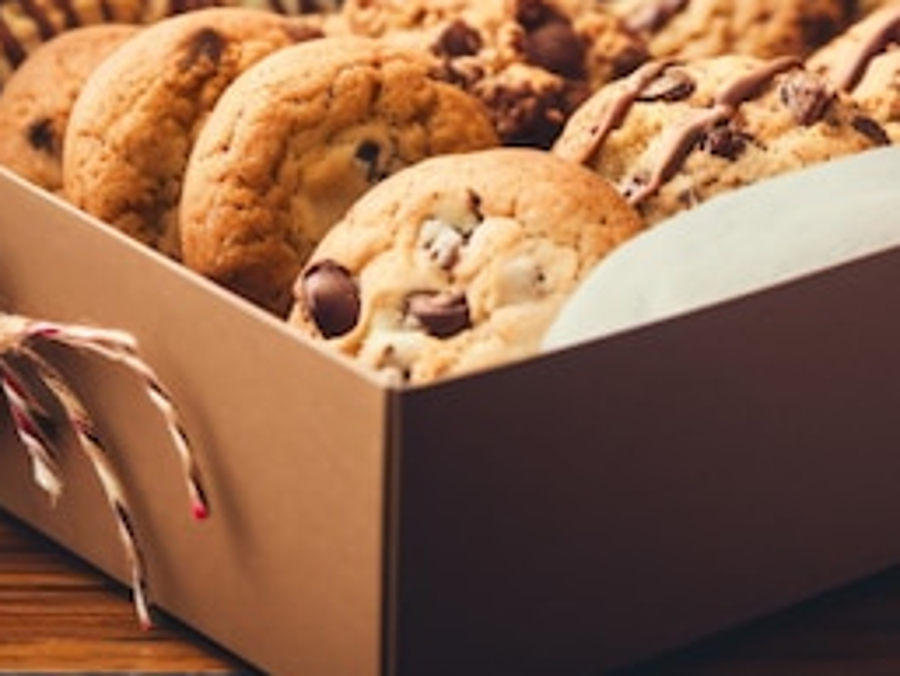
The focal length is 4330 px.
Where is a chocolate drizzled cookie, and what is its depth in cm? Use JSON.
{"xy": [712, 127], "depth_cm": 89.3}
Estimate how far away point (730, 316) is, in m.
0.808
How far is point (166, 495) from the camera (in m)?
0.834
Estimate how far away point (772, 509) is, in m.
0.835
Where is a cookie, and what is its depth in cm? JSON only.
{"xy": [457, 260], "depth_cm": 83.9}
